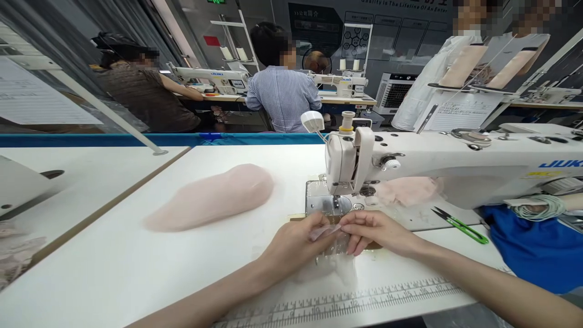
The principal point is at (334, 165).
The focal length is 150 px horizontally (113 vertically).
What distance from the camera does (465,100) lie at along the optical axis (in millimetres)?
429

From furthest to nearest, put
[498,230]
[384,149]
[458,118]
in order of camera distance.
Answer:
[458,118] > [498,230] > [384,149]

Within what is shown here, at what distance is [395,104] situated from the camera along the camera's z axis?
2208mm

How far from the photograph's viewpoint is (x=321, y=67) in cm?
186.2

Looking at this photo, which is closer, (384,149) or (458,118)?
(384,149)

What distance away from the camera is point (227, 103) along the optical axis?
1.421m

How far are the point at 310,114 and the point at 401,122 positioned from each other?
1.448m

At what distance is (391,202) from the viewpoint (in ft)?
1.094

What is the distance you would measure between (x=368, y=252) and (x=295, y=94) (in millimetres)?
1030

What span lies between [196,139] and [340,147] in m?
0.708

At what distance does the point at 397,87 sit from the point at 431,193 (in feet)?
7.523

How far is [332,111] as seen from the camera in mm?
1436

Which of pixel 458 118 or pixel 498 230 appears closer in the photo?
pixel 498 230

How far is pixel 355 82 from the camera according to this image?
4.171 ft

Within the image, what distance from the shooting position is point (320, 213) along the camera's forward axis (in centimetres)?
22.7

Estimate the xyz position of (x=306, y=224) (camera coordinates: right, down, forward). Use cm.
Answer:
(-4.0, 11.2, 20.6)

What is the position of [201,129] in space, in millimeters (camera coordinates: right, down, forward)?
(-1235, -425, 1349)

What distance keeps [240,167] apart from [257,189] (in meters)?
0.092

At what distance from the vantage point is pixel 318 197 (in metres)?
0.340

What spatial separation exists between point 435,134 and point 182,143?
2.764ft

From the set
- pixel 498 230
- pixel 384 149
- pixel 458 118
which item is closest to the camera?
pixel 384 149

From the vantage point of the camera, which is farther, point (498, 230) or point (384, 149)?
point (498, 230)

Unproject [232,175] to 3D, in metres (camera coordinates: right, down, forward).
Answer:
(-0.208, 0.029, 0.296)
